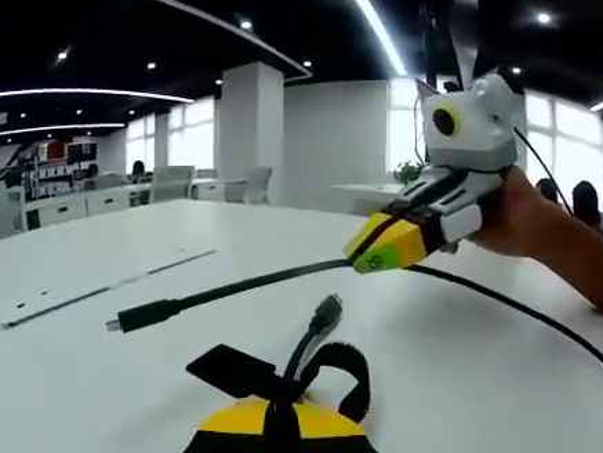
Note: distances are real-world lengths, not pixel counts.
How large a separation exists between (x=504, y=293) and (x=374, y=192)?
6.480ft

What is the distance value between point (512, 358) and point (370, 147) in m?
4.962

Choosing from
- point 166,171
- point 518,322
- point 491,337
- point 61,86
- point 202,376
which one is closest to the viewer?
point 202,376

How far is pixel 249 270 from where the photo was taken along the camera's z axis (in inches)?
12.81

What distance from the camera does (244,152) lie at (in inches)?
167.61

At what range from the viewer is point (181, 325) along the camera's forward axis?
19.9cm

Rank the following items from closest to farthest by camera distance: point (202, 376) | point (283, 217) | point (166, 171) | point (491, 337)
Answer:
point (202, 376)
point (491, 337)
point (283, 217)
point (166, 171)

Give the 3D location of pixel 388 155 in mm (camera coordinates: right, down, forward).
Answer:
(1459, -1205, 4643)

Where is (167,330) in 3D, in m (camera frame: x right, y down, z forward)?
(-0.099, 0.076, 0.190)

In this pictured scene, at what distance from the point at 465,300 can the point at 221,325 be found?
0.239 metres

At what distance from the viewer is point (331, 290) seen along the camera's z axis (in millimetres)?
278

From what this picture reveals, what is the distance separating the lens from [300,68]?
4348 mm

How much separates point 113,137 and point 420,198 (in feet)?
24.128

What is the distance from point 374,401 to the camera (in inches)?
5.24

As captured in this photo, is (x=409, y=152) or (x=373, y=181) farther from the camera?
(x=373, y=181)

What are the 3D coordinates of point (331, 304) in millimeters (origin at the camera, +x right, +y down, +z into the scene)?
(24, 59, 218)

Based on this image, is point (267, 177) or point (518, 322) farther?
point (267, 177)

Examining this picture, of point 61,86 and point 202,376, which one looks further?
point 61,86

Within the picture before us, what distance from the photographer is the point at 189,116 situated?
5473 mm

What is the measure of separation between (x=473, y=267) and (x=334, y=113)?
5.086 meters

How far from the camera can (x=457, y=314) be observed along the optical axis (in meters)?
0.231

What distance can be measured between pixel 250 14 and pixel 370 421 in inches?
148.37

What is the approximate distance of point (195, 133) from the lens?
5423 millimetres
